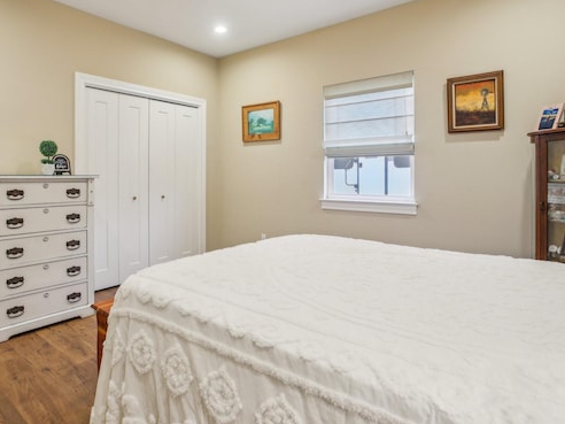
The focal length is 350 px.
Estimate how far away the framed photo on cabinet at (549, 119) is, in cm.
231.1
